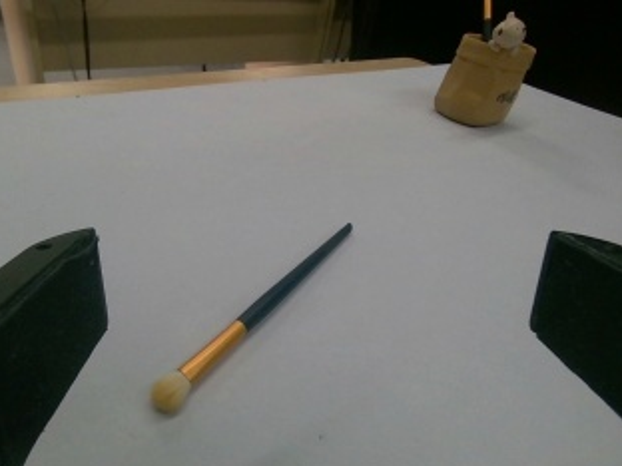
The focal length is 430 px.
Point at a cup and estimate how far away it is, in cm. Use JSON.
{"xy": [485, 74], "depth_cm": 42.1}
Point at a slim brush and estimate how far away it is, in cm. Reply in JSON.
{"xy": [172, 389], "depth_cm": 15.4}
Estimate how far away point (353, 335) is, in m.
0.197
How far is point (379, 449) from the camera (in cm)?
15.5
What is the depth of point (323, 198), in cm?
29.1
